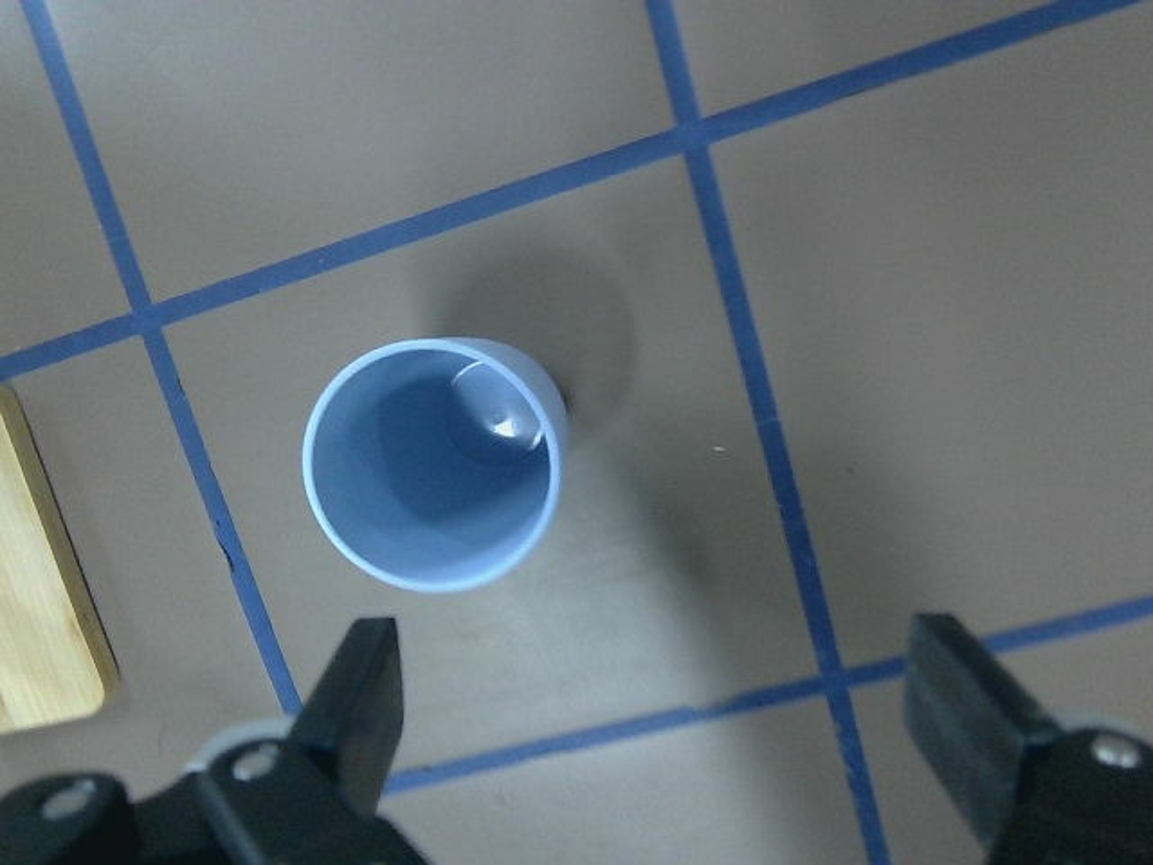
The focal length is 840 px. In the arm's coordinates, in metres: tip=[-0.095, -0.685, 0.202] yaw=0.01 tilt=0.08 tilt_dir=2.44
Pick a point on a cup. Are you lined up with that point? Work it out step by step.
Cup: pixel (435, 440)
Spot straight below the gripper: (659, 450)
Offset right in the picture ≈ -0.092 m
Offset up in the picture ≈ 0.007 m
Picture right, in the arm's axes = (cos(yaw), sin(yaw)) = (cos(0.01), sin(0.01)) = (1.000, 0.010)
Picture up, in the arm's axes = (-sin(yaw), cos(yaw)) = (-0.010, 1.000)
Move = offset right · picture right + offset up · picture up = -0.092 · (1.000, 0.010) + 0.007 · (-0.010, 1.000) = (-0.092, 0.006) m
New position = tip + move = (-0.095, -0.685) + (-0.092, 0.006) = (-0.187, -0.679) m
Distance to move = √((-0.092)² + 0.006²) = 0.092 m
Lined up (within 0.02 m)? 0.092 ≥ 0.02, so no
